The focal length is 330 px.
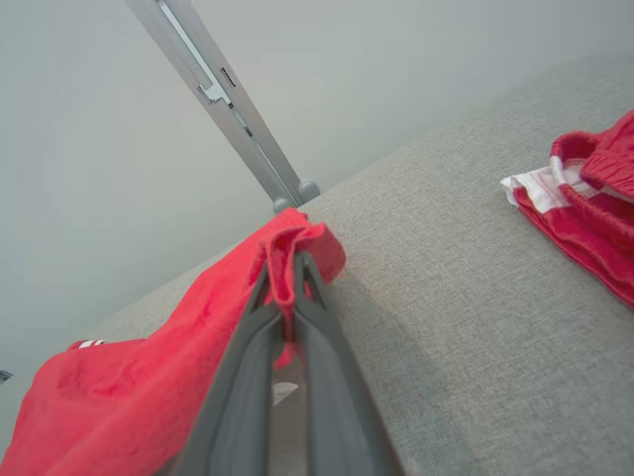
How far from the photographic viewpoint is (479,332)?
0.633 ft

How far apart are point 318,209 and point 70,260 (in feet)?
2.069

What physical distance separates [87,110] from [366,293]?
1.872ft

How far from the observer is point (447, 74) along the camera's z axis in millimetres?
623

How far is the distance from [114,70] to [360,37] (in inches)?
16.26

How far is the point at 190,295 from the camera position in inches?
11.84

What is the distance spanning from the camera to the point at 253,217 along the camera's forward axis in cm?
70.4

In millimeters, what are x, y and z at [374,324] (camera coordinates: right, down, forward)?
(38, 58, 224)

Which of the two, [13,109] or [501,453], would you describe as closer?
[501,453]

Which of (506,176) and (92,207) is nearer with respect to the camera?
(506,176)

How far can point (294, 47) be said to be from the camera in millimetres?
542

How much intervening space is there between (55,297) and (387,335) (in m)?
0.844

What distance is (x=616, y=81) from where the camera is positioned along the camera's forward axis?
301 millimetres

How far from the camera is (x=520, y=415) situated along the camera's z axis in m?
0.160

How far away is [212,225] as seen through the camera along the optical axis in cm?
69.3

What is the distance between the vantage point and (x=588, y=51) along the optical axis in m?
0.648

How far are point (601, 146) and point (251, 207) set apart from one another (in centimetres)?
57.5

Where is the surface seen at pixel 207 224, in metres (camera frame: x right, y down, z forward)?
(-0.238, -0.029, 0.689)

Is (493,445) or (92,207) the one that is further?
(92,207)

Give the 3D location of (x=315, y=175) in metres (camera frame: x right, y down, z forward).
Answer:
(-0.005, -0.130, 0.686)

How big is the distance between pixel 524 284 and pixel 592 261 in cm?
3.4

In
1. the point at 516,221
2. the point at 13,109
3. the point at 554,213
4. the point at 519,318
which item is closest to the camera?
the point at 519,318

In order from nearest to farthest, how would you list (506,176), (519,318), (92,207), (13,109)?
(519,318) < (506,176) < (13,109) < (92,207)
